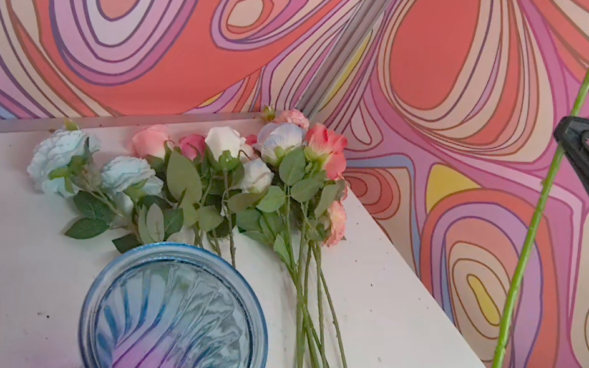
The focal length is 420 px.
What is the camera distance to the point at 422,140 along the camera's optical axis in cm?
78.8

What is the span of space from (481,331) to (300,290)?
0.414m

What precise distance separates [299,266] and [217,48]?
0.351 metres

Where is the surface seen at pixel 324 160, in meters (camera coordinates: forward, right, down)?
(0.662, 0.050, -0.035)

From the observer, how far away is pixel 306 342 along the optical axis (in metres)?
0.545

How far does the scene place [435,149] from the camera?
77.3 centimetres

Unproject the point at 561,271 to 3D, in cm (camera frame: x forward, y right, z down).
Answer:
(65.1, 43.7, 13.3)

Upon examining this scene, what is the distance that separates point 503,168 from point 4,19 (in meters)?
0.720

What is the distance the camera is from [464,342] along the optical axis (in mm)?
712

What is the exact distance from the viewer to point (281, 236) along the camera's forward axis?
1.996 feet

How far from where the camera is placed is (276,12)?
70.5 cm

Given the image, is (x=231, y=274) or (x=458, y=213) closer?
(x=231, y=274)

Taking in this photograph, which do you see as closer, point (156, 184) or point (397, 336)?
point (156, 184)

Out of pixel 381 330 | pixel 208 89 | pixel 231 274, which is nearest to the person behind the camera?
pixel 231 274

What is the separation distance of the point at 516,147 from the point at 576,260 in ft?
0.627

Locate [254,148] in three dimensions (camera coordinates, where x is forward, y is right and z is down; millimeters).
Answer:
(669, -61, -53)

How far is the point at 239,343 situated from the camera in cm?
25.8

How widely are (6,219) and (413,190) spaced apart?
0.645 m

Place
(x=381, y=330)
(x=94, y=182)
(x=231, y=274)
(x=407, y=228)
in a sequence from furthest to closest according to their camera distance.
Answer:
(x=407, y=228) > (x=381, y=330) > (x=94, y=182) > (x=231, y=274)

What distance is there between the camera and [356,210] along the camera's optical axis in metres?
0.802

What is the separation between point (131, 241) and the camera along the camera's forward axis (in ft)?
1.660

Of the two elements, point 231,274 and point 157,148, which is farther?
point 157,148

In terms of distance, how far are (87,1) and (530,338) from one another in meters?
0.818
